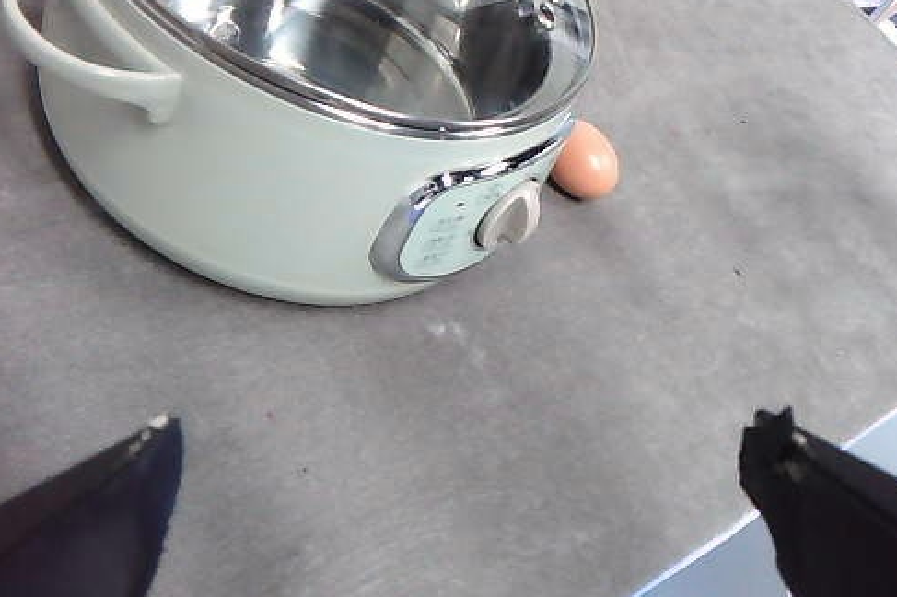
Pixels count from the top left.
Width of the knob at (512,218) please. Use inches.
Around 1.4 in across.

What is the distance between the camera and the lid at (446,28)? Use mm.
That's 483 mm.

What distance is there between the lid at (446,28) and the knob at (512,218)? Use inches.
6.2 in or so.

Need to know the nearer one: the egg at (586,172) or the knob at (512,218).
The knob is closer to the camera.

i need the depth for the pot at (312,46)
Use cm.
49.0 cm or so.

